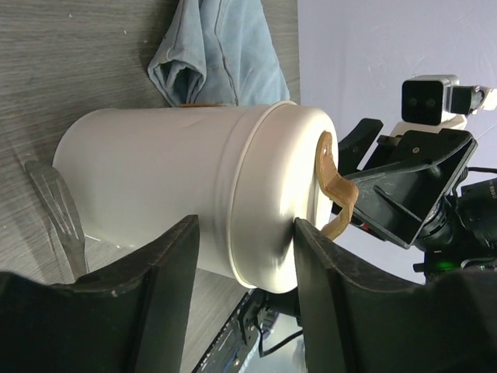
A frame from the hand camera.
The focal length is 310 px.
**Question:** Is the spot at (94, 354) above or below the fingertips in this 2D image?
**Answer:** In the 2D image, the spot at (94, 354) is below the fingertips.

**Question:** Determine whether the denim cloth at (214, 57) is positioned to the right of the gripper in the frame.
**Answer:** No.

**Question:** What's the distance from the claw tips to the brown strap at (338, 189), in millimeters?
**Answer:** About 53 mm from the brown strap at (338, 189).

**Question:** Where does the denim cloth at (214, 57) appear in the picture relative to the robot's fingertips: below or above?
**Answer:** In the picture, the denim cloth at (214, 57) is above the robot's fingertips.

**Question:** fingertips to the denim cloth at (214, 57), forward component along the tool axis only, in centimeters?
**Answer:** The denim cloth at (214, 57) is 18.9 cm ahead.

